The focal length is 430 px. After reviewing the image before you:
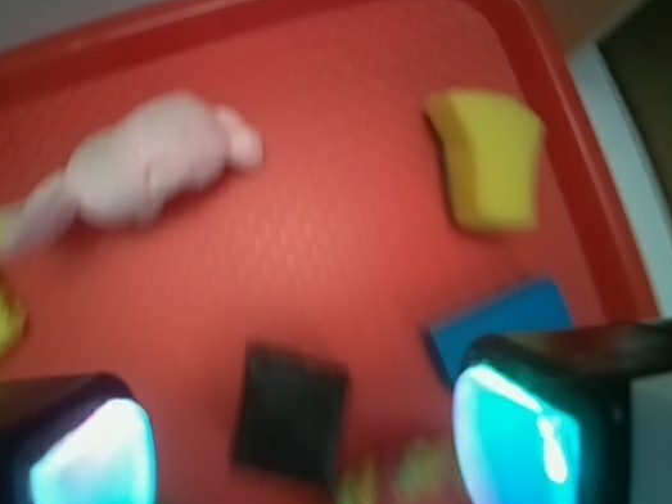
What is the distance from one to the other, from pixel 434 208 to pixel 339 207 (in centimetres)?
4.5

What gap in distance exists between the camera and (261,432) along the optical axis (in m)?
0.168

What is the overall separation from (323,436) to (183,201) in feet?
0.390

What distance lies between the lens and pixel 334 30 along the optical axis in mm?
206

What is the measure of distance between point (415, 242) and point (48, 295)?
0.169 meters

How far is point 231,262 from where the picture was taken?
0.189m

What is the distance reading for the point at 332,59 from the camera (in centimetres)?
20.4

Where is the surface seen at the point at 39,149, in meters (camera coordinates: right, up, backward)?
(-0.138, 0.048, -0.184)

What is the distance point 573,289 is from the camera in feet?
0.668

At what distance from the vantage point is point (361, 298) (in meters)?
0.195

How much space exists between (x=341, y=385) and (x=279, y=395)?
0.025m

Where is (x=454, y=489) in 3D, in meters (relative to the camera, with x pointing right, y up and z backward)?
(0.051, -0.102, -0.181)

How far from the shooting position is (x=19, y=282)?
6.96 inches

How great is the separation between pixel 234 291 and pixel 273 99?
9.2cm

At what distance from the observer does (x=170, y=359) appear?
182 mm

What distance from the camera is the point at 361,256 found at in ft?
0.644

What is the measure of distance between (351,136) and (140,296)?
0.398 ft

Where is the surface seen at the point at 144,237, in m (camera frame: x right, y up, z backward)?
(-0.086, 0.007, -0.186)
